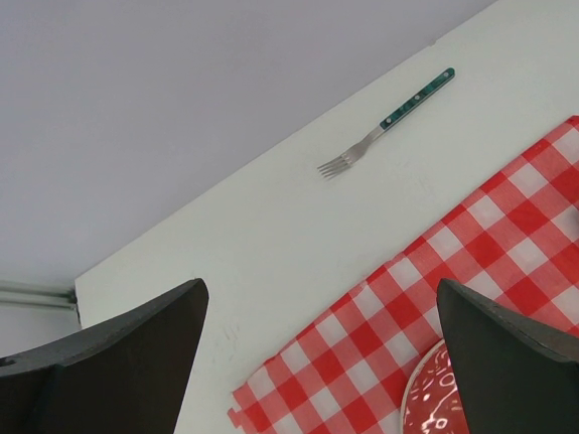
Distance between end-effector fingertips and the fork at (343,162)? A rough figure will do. 41cm
